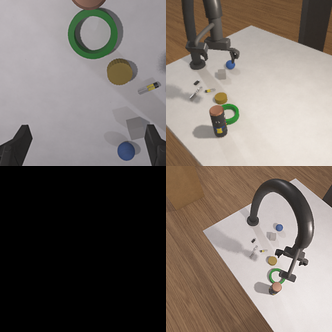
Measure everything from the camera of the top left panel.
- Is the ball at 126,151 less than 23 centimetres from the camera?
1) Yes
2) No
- 2)
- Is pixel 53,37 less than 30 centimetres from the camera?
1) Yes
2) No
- 2)
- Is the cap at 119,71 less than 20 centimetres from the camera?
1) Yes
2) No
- 2)
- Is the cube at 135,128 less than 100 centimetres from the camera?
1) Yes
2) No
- 1)
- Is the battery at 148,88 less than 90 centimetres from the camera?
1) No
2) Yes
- 2)
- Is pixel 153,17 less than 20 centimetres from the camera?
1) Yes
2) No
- 2)
